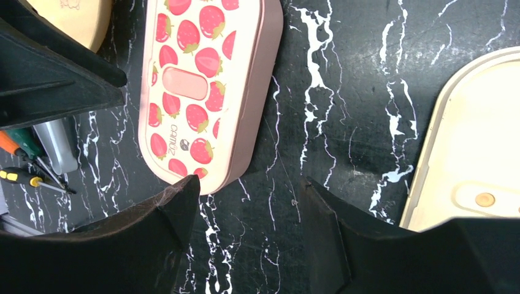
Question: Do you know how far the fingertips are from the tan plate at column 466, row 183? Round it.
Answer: approximately 6in

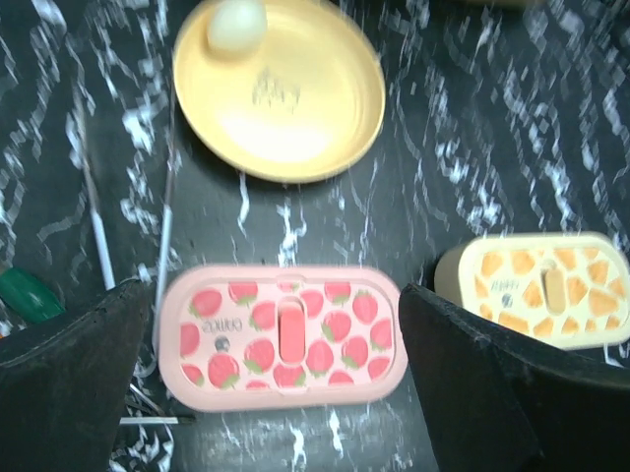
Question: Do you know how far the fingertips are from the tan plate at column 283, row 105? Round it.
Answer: approximately 12in

